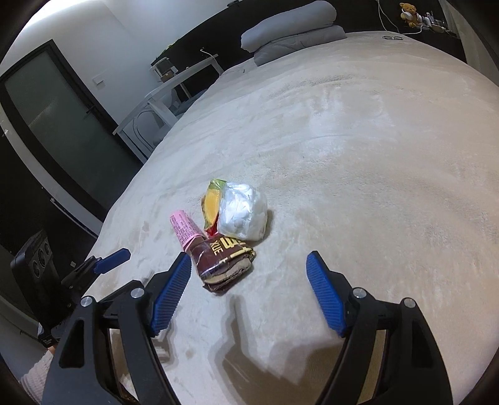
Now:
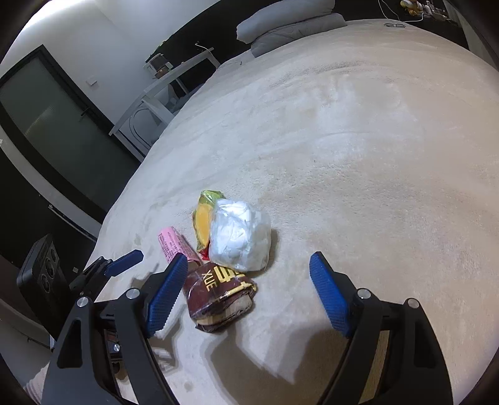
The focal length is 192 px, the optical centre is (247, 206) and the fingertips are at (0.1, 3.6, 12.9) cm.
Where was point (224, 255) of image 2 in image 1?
[230, 224]
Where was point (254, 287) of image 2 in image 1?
[253, 252]
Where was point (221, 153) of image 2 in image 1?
[225, 152]
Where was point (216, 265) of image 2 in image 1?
[222, 236]
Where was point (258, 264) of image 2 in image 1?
[256, 233]
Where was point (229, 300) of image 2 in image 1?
[232, 261]
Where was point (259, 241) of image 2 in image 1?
[259, 213]
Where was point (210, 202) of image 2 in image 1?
[219, 188]
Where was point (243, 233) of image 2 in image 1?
[246, 205]
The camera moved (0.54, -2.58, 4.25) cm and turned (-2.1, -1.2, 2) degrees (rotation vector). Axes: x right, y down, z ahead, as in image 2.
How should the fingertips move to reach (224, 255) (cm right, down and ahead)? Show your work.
Same point in image 1: (230, 224)
Lens distortion: small
Corrected for the turn = (230, 224) rotated by (2.1, 1.2, -2) degrees = (235, 217)
Parallax in y = 217 − 255 = -38 px
Pixels from centre = 217 − 206 = 11 px
Depth = (focal length × move down − pixels from centre × move ahead) / parallax = (192 × (-2.58) − 11 × 4.25) / (-38) = (-495.36 − 46.75) / (-38) = -542.11 / (-38) = 14.3 cm
Right of the camera ≈ -1.7 cm
Down from the camera ≈ 3.8 cm
Offset = (right, down, depth) − fingertips = (-1.7, 3.8, 14.3) − (0.1, 3.6, 12.9) = (-1.8, 0.2, 1.4) cm
Would closing now pinch that exact spot? maybe
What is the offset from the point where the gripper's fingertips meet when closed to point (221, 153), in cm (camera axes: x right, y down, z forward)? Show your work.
Same point in image 1: (225, 152)
Lens distortion: small
Corrected for the turn = (225, 152) rotated by (2.1, 1.2, -2) degrees = (227, 145)
Parallax in y = 145 − 153 = -8 px, too small to triangulate
Depth ≈ 29.5 cm
Right of the camera ≈ -4.0 cm
Down from the camera ≈ -8.4 cm
Offset = (right, down, depth) − fingertips = (-4.0, -8.4, 29.5) − (0.1, 3.6, 12.9) = (-4.1, -12.0, 16.6) cm
Would closing now pinch that exact spot? no
